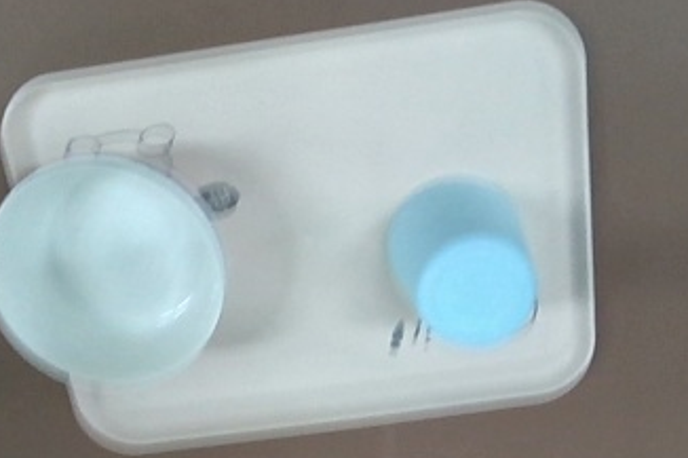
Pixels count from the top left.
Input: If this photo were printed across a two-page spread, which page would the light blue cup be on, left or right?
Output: Right
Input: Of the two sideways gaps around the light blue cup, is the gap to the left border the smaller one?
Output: No
